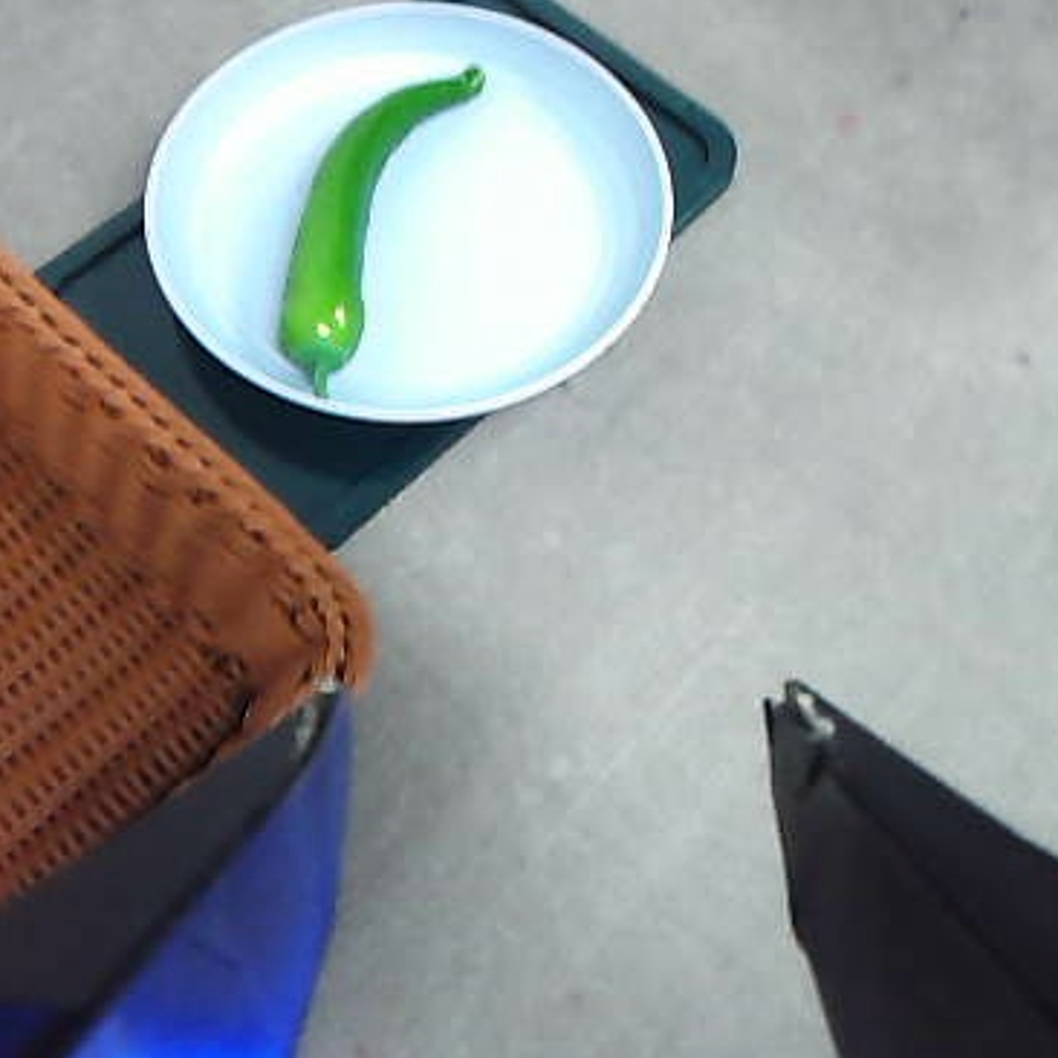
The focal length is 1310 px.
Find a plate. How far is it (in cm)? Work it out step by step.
Location: (521, 215)
Edges: (145, 211), (672, 211)
Apparent size = 672 - 145 = 527 px
Physical size ≈ 20.4 cm
Depth = focal length * physical size / apparent size = 1310 * 20.4 / 527 = 50.7 cm
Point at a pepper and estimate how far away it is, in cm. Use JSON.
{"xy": [322, 310], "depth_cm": 47.7}
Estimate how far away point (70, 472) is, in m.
0.448
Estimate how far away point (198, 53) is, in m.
0.569
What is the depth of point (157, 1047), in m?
0.084
